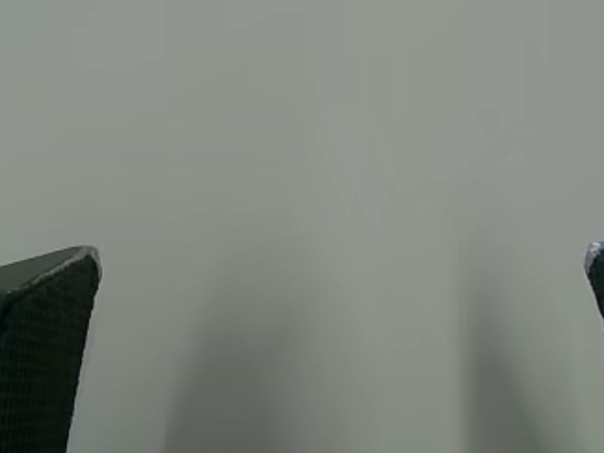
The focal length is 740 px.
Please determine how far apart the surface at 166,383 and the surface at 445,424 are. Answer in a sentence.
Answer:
I'd say 4.7 centimeters.
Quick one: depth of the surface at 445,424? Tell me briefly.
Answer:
Around 12.5 centimeters.
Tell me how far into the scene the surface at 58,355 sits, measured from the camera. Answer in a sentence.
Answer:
I'd say 8.5 centimeters.
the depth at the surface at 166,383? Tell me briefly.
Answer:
Estimated at 12.3 centimeters.
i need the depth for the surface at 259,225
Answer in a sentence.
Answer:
I'd estimate 14.2 centimeters.
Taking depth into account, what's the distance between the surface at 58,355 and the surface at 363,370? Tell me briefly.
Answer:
About 6.0 centimeters, straight-line.
